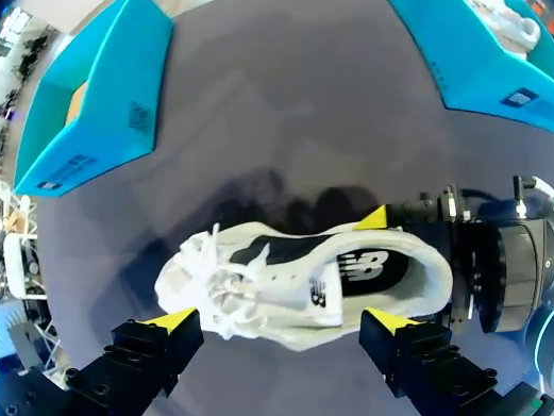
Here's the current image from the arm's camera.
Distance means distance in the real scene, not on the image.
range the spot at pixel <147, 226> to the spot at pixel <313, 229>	9.0 inches
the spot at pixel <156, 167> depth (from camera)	11.2 inches
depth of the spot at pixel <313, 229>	9.5 inches
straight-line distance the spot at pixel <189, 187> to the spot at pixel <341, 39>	11.6 inches
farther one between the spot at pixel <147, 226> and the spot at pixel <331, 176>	The spot at pixel <147, 226>
